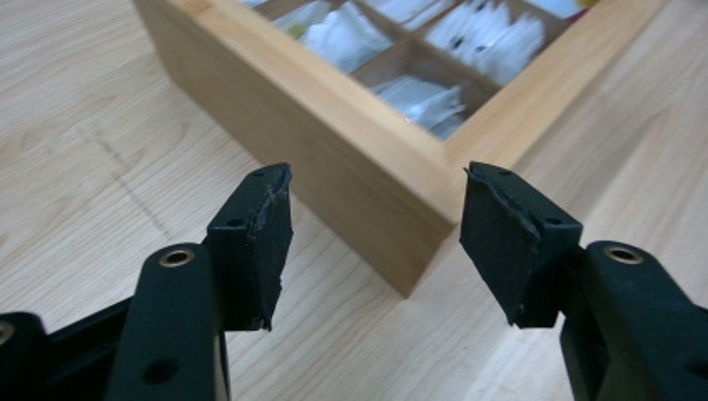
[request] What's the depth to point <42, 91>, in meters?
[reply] 0.252 meters.
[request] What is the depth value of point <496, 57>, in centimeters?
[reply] 18.3 centimeters.
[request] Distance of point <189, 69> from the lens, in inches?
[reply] 8.5 inches.
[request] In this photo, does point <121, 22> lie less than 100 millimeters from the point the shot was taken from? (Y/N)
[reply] N.
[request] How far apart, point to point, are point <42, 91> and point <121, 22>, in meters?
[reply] 0.086 meters.
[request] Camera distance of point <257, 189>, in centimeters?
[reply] 9.0 centimeters.
